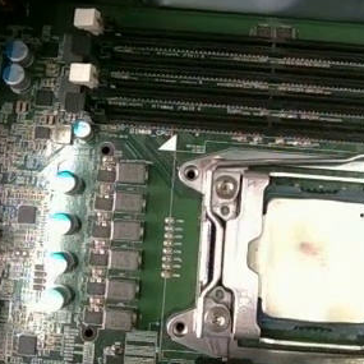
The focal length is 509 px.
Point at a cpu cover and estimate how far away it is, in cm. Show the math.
Position in the image: (253, 195)
Endpoints: (310, 354), (317, 158)
Size in the image = sqrt((317 - 310)**2 + (354 - 158)**2) = 196 px
Physical size ~ 7.0 cm
Distance = focal length * physical size / size in the image = 509 * 7.0 / 196 = 18.2 cm
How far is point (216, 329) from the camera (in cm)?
17.3
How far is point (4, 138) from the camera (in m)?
0.188
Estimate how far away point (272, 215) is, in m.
0.178
